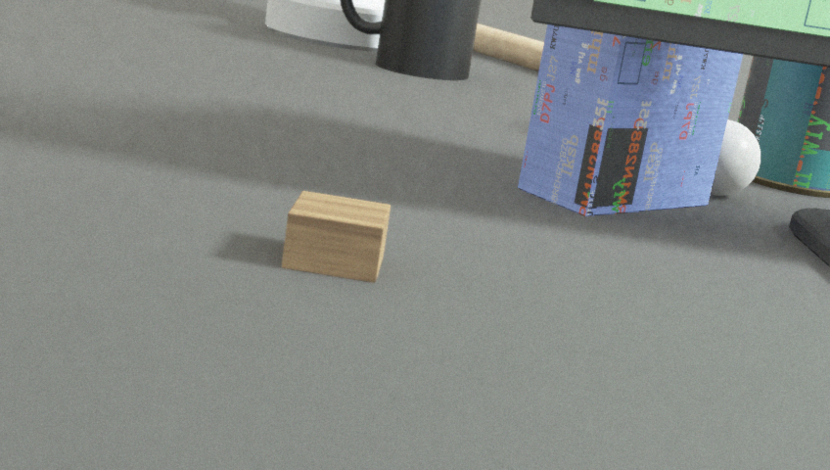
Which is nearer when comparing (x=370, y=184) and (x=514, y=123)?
(x=370, y=184)

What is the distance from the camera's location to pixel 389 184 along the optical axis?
19.54 inches

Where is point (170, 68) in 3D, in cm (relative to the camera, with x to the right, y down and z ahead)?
(-15.6, -10.7, 69.9)

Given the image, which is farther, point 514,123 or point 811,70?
point 514,123

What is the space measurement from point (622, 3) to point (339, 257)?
0.16m

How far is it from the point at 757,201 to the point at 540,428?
0.34m

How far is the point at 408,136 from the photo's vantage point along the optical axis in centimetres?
60.5

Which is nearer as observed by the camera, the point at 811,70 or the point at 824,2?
the point at 824,2

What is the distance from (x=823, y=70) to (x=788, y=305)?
22.6cm

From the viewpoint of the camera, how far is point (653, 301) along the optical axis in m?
0.39

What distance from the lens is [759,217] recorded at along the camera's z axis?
1.781ft

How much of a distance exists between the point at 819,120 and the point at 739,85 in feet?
1.64

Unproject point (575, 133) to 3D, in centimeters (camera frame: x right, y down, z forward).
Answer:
(7.2, -4.6, 49.4)

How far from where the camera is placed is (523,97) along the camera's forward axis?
80.0 centimetres

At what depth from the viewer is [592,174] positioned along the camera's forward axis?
0.49m

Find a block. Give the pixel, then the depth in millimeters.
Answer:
(336, 236), 362 millimeters

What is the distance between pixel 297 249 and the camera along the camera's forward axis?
1.195 feet

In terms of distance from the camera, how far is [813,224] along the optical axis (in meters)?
0.50
